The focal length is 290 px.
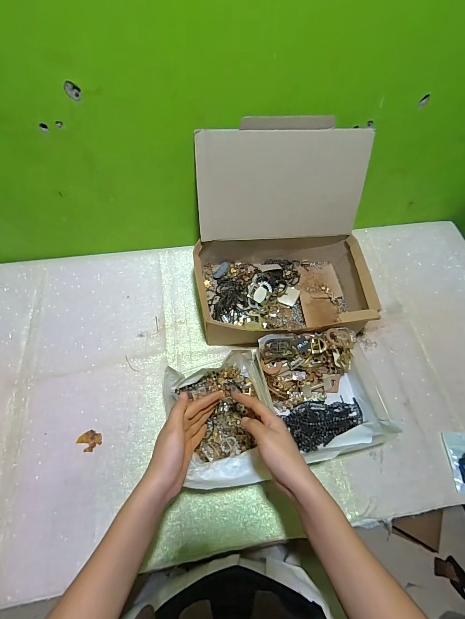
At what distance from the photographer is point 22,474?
473 millimetres

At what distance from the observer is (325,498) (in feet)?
1.061

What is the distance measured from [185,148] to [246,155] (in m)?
0.107

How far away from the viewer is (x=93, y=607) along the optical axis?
271 millimetres

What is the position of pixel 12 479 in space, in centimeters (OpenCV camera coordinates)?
(-35.7, 27.6, 46.8)

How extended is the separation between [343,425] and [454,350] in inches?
12.38

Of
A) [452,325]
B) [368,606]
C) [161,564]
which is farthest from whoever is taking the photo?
[452,325]

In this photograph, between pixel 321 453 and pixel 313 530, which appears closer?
pixel 313 530

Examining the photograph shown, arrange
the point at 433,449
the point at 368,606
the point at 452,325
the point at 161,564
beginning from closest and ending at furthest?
the point at 368,606 → the point at 161,564 → the point at 433,449 → the point at 452,325

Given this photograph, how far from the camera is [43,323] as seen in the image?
1.937 ft

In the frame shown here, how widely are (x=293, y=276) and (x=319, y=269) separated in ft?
0.252

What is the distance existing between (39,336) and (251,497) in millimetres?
499

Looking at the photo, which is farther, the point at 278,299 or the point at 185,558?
the point at 278,299

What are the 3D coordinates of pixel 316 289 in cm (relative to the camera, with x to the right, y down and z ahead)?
(18.7, -4.5, 64.9)

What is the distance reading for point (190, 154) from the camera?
50.7cm

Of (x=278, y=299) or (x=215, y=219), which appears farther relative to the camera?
(x=278, y=299)

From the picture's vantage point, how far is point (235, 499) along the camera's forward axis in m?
0.474

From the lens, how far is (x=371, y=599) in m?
0.282

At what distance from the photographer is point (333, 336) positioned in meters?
0.513

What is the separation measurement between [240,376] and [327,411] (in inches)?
6.82

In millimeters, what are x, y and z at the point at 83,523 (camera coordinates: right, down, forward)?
(-229, 328, 443)

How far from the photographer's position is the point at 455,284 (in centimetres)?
67.1

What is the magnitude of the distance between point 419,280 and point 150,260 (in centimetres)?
62.9
